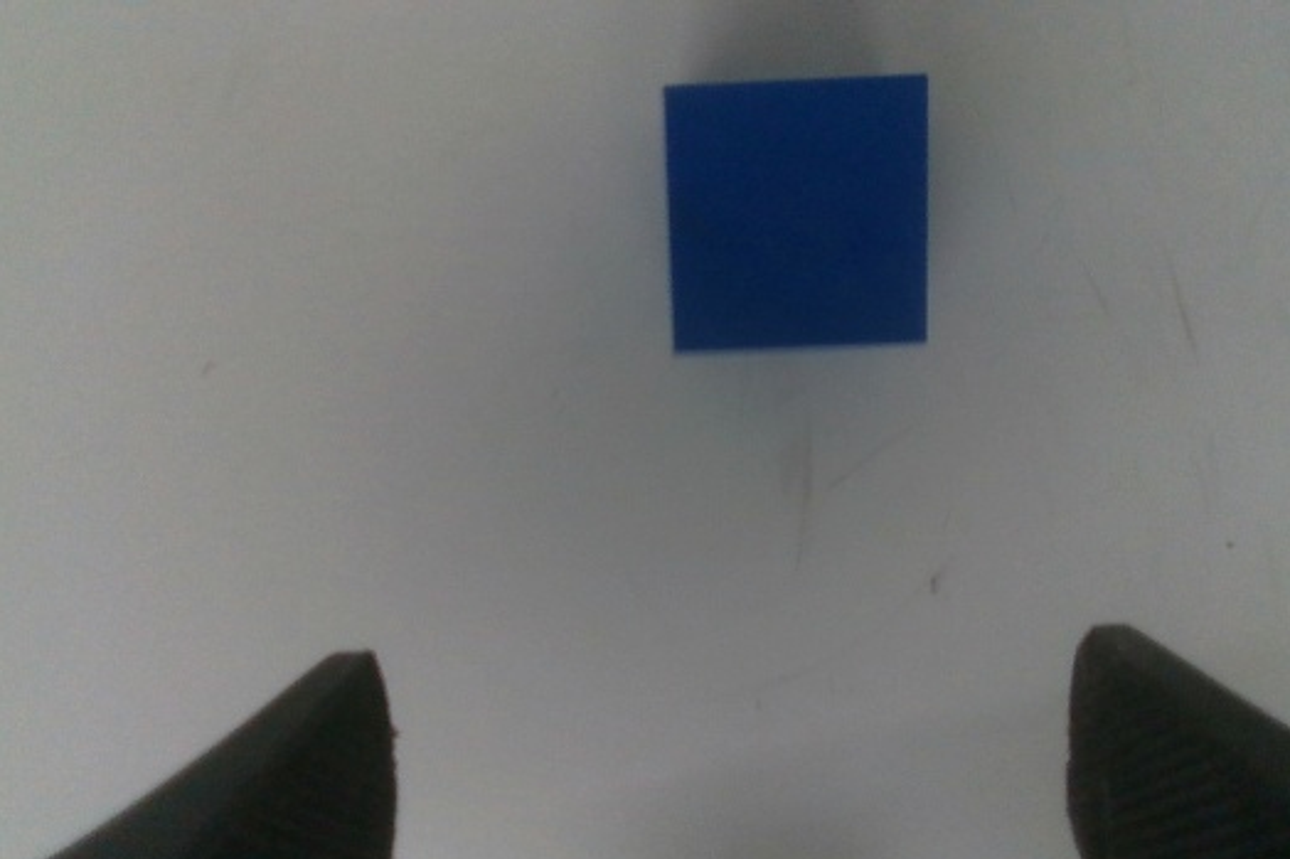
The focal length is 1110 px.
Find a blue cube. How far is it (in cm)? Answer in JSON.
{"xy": [793, 151], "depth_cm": 19.7}
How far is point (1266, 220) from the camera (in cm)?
24.6
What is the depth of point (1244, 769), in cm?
8.6
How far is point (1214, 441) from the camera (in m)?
0.26
